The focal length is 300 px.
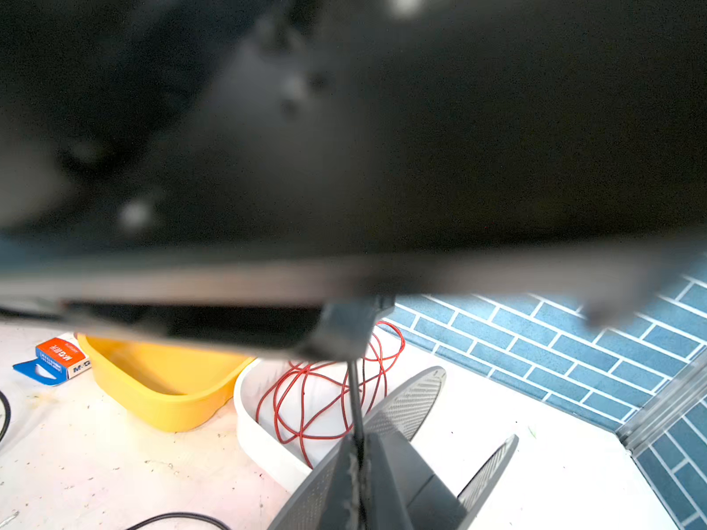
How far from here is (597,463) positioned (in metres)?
0.479

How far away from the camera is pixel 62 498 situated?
0.777 ft

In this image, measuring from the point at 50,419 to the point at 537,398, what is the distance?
2.482 ft

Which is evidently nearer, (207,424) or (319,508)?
(319,508)

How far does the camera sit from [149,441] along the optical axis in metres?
0.291

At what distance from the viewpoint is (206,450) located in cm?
30.1

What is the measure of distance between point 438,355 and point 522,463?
0.224 meters

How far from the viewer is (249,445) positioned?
0.982 ft

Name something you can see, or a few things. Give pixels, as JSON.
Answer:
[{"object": "cable", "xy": [340, 404]}]

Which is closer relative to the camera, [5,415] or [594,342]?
[5,415]

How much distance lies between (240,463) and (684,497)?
0.723 metres

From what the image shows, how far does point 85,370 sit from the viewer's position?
0.328 meters

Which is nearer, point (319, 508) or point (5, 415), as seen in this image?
point (319, 508)

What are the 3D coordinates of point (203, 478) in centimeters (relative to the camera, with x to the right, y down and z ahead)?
(-14.3, 19.2, 27.9)

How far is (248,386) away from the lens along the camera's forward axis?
327mm

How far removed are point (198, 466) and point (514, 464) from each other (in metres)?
0.417

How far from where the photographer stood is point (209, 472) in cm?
28.6

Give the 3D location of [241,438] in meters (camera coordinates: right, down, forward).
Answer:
(-0.116, 0.170, 0.306)
